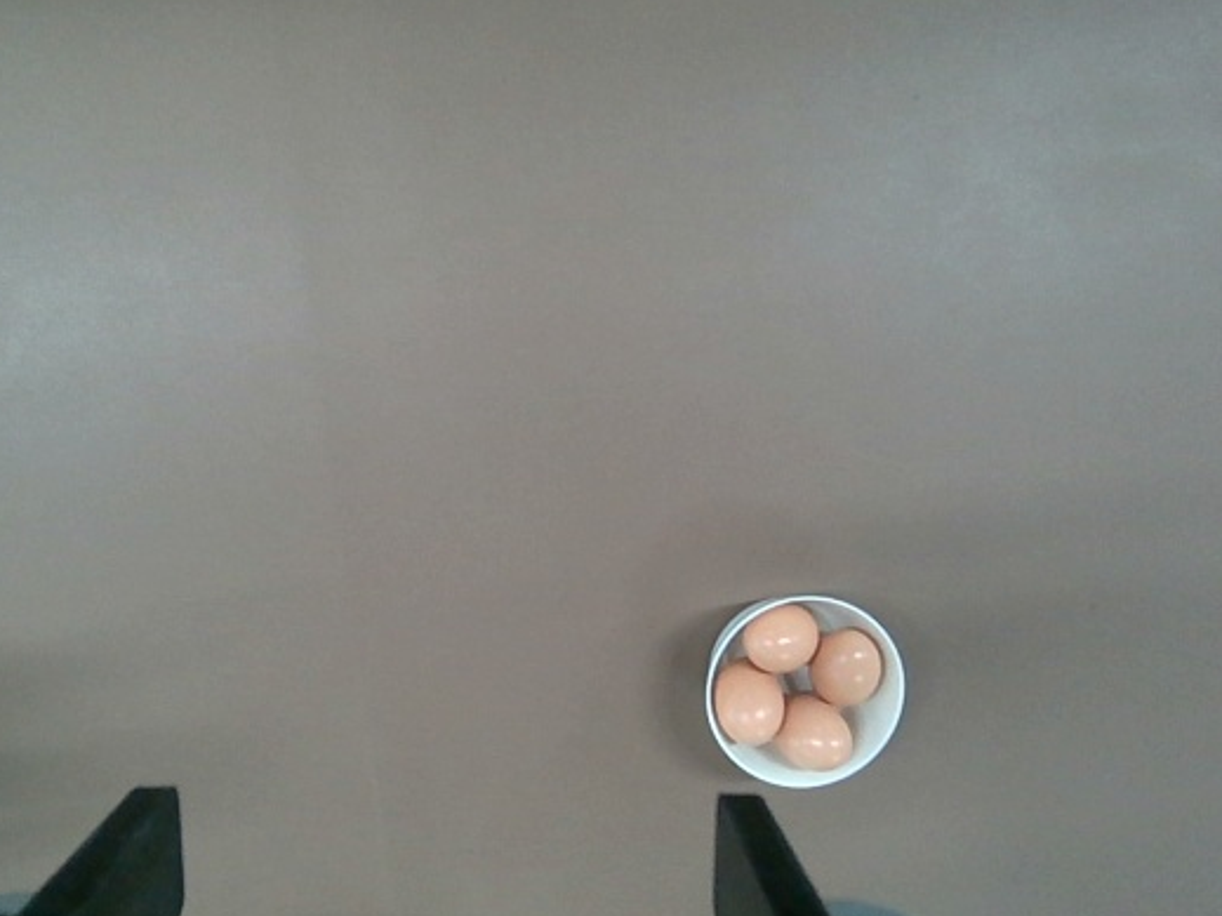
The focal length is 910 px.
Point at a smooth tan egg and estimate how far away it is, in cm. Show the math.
Position in the image: (780, 641)
Edge pixels: (747, 656), (815, 622)
Span in pixels = sqrt((815 - 747)^2 + (656 - 622)^2) = 76 px
Actual span: about 4.6 cm
Depth = focal length * actual span / span in pixels = 910 * 4.6 / 76 = 55.1 cm
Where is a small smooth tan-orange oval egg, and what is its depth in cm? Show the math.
Position in the image: (749, 695)
Edge pixels: (748, 665), (748, 742)
Span in pixels = 742 - 665 = 77 px
Actual span: about 4.5 cm
Depth = focal length * actual span / span in pixels = 910 * 4.5 / 77 = 53.2 cm
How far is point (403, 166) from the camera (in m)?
0.546
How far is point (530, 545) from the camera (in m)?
0.575
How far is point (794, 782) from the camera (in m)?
0.548
